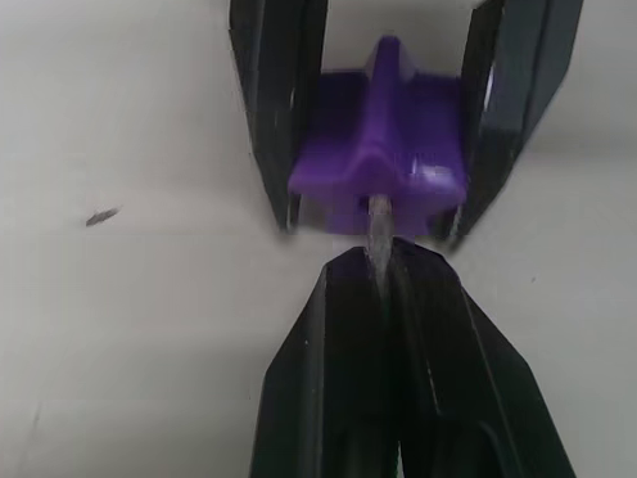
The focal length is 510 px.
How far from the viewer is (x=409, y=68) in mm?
99

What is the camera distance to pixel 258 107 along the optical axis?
0.090 m

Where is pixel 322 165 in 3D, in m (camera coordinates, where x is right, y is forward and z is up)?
(0.001, 0.092, 0.013)

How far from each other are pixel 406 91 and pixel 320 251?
37mm

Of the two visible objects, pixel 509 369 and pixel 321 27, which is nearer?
pixel 509 369

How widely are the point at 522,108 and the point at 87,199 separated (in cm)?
9.2

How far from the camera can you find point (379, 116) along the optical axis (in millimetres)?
89

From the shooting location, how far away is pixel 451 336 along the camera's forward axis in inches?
2.57

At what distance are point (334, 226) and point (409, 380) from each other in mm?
45

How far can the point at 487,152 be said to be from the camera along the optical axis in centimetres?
8.8

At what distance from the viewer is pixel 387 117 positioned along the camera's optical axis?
0.089 m

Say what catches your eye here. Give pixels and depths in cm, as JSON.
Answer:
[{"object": "purple block", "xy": [384, 143], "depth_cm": 8.6}]

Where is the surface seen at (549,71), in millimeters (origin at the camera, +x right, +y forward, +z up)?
(39, 83, 28)

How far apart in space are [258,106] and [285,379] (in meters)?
0.048

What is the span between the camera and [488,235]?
0.105 metres

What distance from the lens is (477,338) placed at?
0.217 feet

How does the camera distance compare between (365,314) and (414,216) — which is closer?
(365,314)
